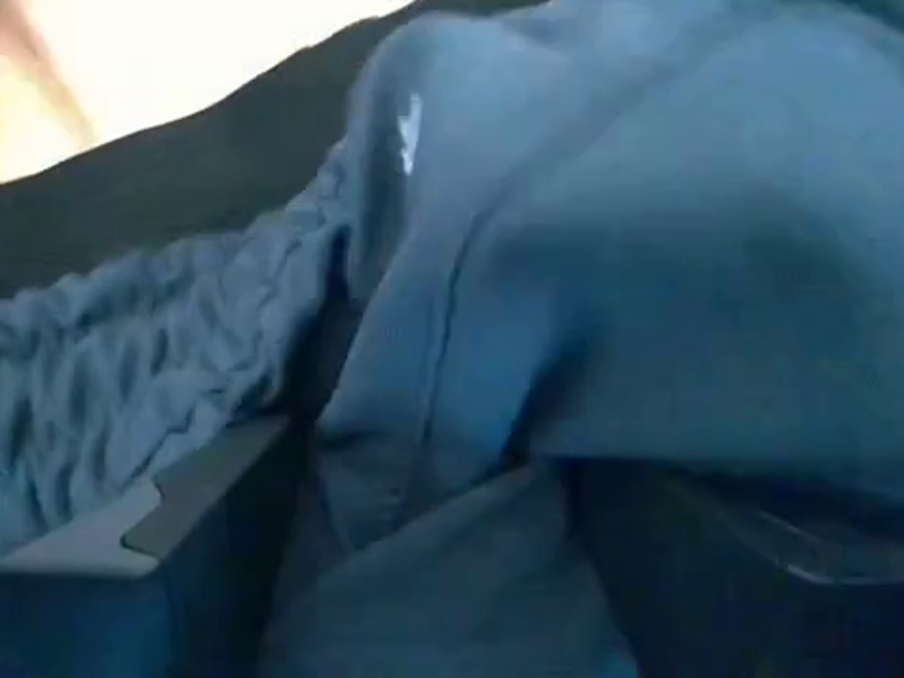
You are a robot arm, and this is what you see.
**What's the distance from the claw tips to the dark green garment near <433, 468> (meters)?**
Roughly 0.018 meters.

